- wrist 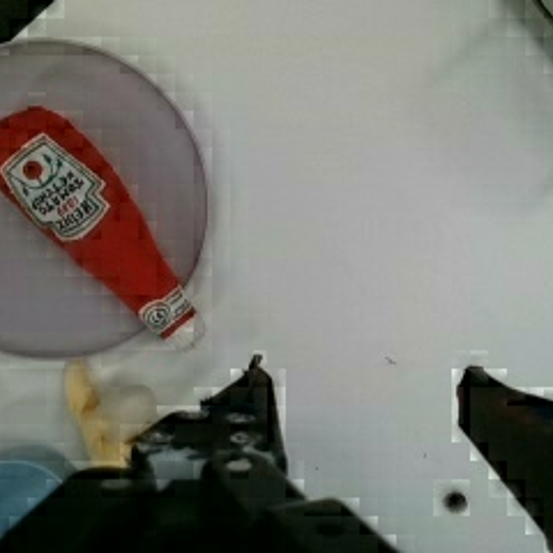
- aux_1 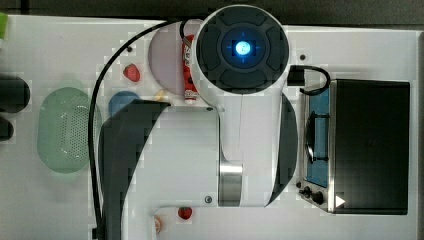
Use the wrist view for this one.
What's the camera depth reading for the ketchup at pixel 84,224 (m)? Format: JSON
{"value_m": 0.519}
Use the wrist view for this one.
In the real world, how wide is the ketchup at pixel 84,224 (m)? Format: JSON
{"value_m": 0.061}
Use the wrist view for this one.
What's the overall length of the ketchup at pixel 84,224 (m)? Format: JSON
{"value_m": 0.207}
